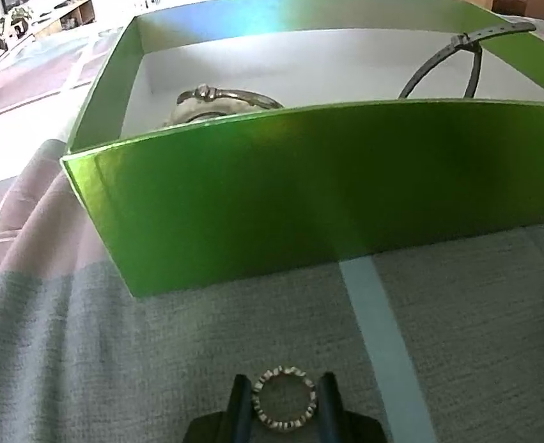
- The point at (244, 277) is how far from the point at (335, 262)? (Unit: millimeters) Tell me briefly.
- The distance separating the point at (335, 262) and the point at (244, 277) is roughly 39 mm.
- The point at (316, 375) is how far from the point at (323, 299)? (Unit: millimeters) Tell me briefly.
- The distance separating the point at (323, 299) and the point at (316, 375) is roughly 32 mm.
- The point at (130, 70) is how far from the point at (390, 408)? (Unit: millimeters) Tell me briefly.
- The distance separating the point at (390, 408) and the point at (130, 70) is roughly 226 mm.
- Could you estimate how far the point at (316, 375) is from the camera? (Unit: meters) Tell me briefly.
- Looking through the camera, the point at (316, 375) is about 0.127 m away.
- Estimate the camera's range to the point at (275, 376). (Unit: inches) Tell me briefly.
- The point at (275, 376) lies at roughly 4.9 in from the camera.
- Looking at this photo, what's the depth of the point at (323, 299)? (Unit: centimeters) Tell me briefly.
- Measured from the camera, the point at (323, 299) is 15.0 cm away.
